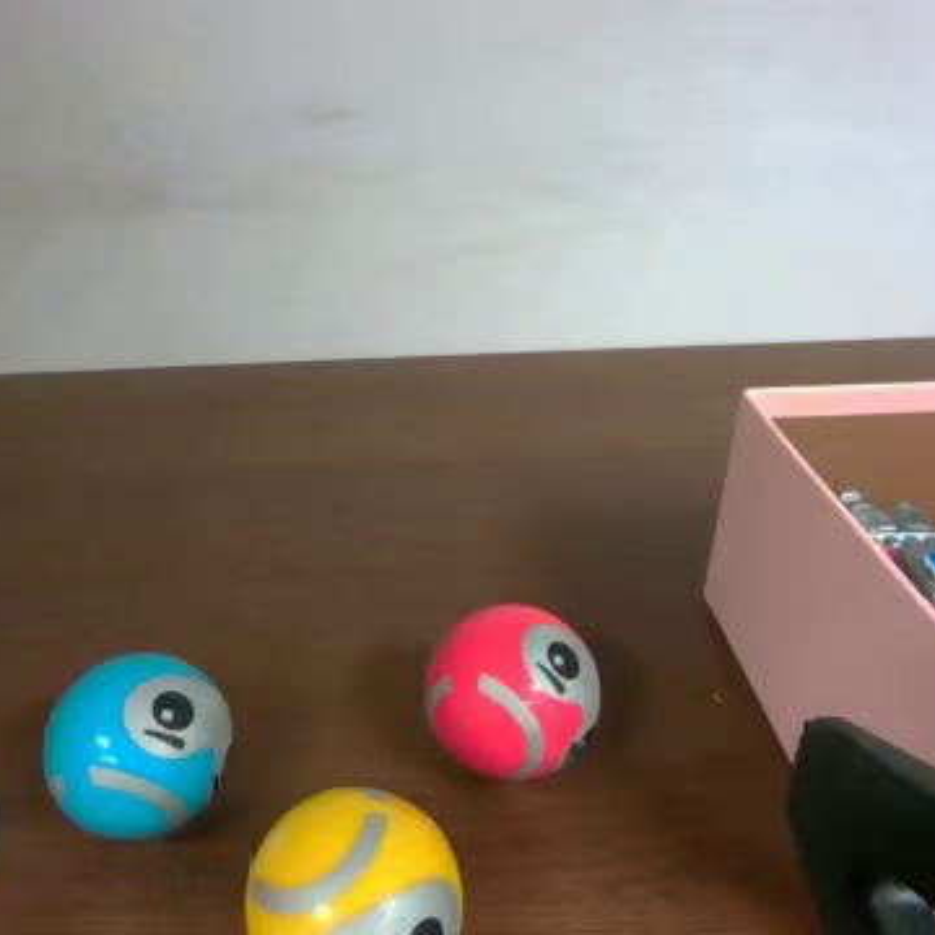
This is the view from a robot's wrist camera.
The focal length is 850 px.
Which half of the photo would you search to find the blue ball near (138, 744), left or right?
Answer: Left.
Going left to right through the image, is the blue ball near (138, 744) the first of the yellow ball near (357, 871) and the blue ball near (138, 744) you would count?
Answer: Yes.
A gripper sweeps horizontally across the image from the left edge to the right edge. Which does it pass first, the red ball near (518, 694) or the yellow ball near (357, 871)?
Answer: The yellow ball.
